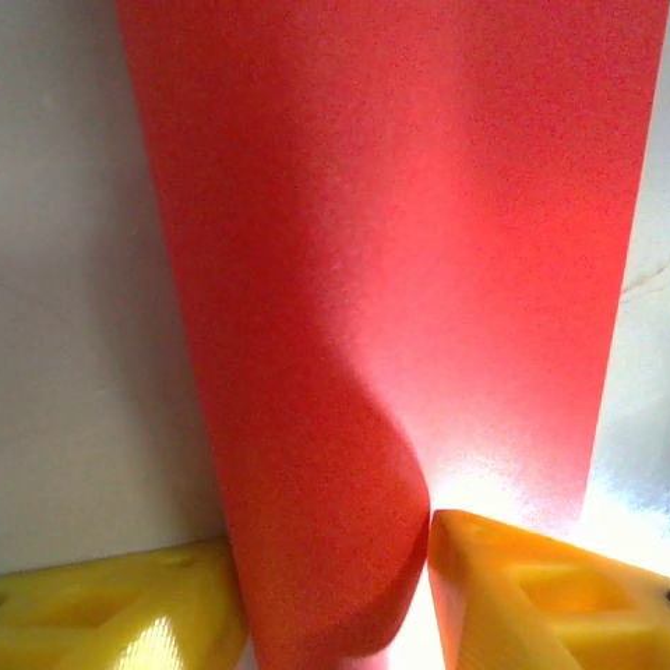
How far is the sheet @ (416,251) displaced sideways from the gripper fingers (mm)? Reply in plain English. Close to 12 millimetres right.
